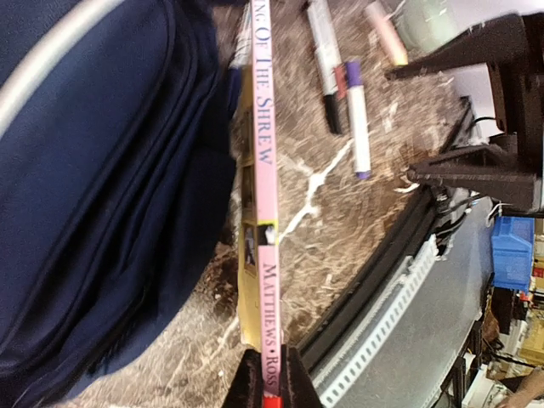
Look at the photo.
I'd like the distance from the camera to the blue bin at (510, 250). No need to be exact.
546 mm
is the point at (307, 284) behind the point at (483, 215) depth-wise
Return a boolean.
false
please estimate depth for the point at (46, 212)
No need to be exact.
102 mm
Please compute the straight-line distance between the point at (142, 249) and the blue bin at (510, 250). No need to be exact.
800 mm
Please compare the point at (278, 160) and the point at (82, 383) and say which is nearer to the camera.
the point at (82, 383)
What depth would a depth sensor at the camera report for the point at (468, 294)? No need to be exact.
515 mm
Can you tell how far the point at (142, 249) is from the camera? No need to be exact.
125 mm
